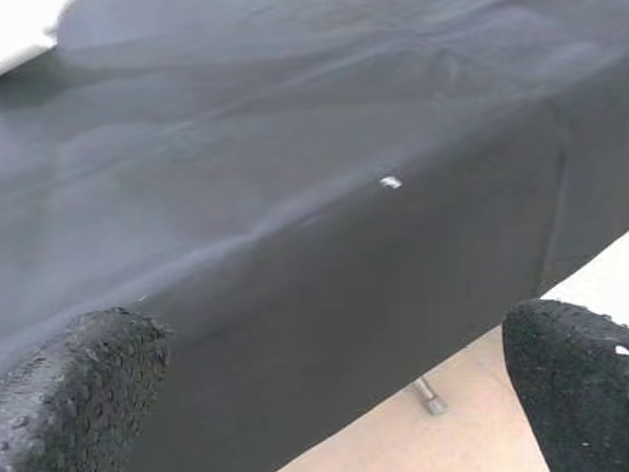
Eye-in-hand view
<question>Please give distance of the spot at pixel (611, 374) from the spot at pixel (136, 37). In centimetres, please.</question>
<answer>29.4 cm</answer>
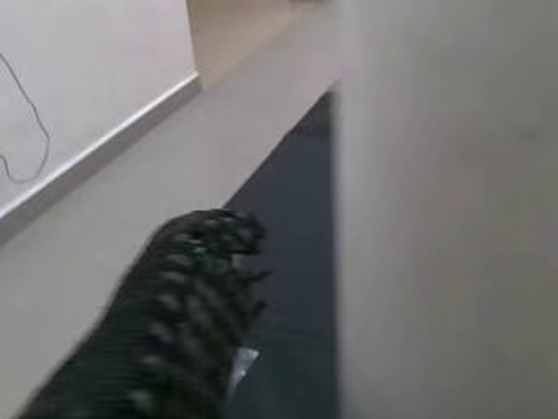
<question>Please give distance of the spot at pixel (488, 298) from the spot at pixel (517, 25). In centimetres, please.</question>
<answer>2.3 cm</answer>
